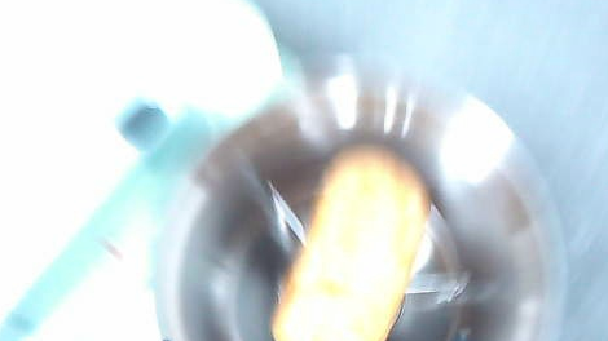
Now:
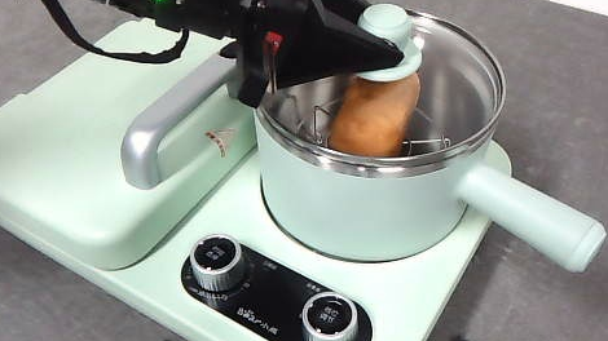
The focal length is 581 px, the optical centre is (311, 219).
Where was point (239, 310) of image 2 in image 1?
out of view
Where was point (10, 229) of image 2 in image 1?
out of view
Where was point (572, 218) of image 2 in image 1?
out of view
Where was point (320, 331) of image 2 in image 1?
out of view
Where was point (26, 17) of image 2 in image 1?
out of view
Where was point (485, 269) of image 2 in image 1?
out of view
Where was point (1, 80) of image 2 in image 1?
out of view
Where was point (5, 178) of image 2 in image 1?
out of view
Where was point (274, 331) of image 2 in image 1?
out of view
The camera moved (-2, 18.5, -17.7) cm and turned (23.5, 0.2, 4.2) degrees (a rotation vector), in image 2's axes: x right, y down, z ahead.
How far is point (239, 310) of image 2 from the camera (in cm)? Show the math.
Match in image 1: out of view, so can't triangulate
Depth by eye ≈ 36.3 cm
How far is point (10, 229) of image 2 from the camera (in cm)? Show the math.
Match in image 1: out of view, so can't triangulate
Depth by eye ≈ 42.8 cm
